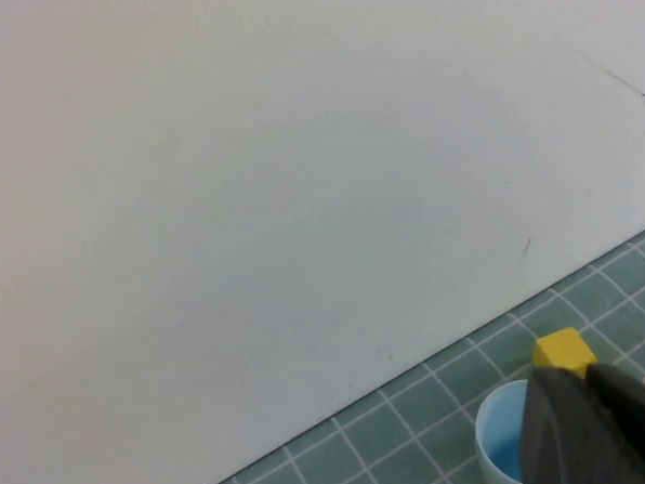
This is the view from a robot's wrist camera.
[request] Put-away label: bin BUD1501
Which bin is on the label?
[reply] BUD1501
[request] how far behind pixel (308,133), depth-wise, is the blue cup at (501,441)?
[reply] 7.8 centimetres more distance.
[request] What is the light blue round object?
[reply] A cup
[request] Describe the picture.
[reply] A light blue cup and a yellow block sit on a green surface with a grid of pale lines, beside a large plain white surface, with a dark gripper at the lower right.
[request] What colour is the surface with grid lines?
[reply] Dark green
